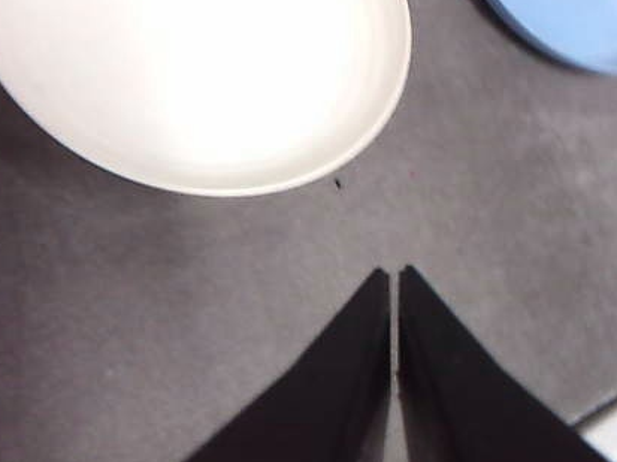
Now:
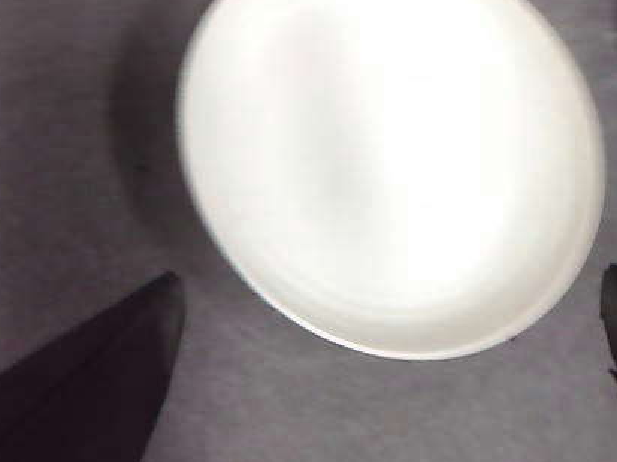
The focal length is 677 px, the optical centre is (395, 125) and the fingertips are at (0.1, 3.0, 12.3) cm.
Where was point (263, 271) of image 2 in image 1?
[59, 120]
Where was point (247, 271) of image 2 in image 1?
[41, 118]
